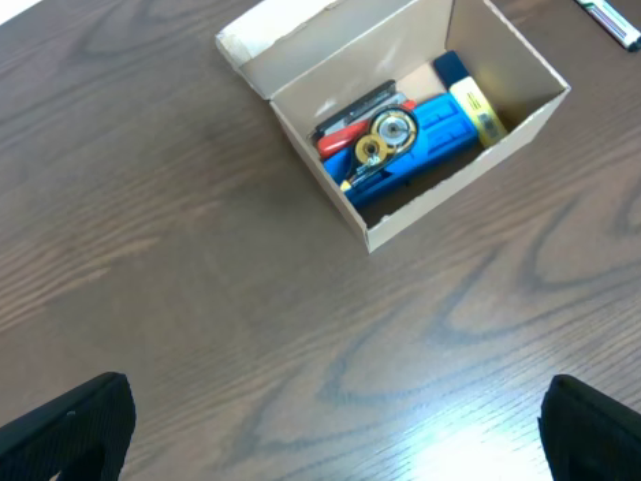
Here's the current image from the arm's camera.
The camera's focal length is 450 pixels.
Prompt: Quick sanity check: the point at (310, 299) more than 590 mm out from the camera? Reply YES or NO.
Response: NO

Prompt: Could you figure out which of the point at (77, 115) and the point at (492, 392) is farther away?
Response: point at (77, 115)

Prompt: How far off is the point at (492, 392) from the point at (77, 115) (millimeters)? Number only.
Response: 521

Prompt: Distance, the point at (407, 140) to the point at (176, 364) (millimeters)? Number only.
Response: 305

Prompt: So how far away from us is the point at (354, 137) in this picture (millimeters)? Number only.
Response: 419

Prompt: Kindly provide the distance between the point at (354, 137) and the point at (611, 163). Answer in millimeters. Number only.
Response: 243

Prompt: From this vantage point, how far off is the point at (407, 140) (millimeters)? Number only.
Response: 401

